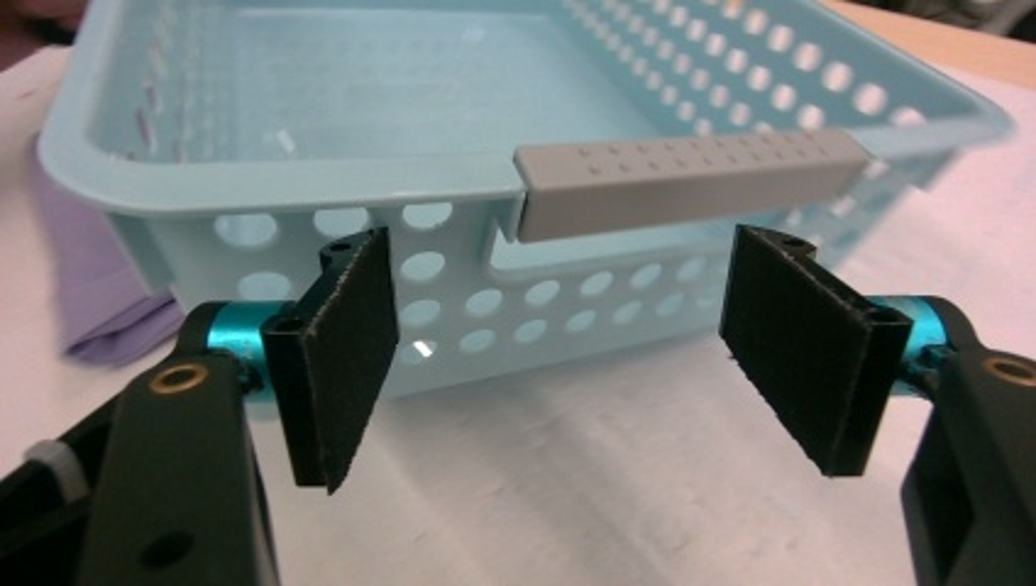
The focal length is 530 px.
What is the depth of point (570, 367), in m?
0.196
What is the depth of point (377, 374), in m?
0.094
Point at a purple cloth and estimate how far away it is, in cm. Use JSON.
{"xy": [120, 321], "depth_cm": 23.6}
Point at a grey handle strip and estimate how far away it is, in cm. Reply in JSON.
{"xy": [607, 186], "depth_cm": 9.7}
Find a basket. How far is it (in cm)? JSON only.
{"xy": [577, 155], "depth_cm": 10.2}
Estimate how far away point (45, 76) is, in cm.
41.4
